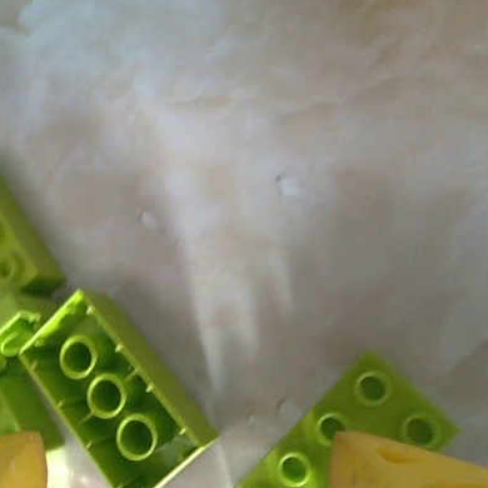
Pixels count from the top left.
If a divider were set up midway between the flat lime brick near column 318, row 448 and the upturned lime brick near column 116, row 397, which compartment would the flat lime brick near column 318, row 448 end up in, from the camera's view: right or left?

Right.

If the upturned lime brick near column 116, row 397 stays put and the flat lime brick near column 318, row 448 is nudged sideways toward it, is the flat lime brick near column 318, row 448 nudged right or left?

Left.

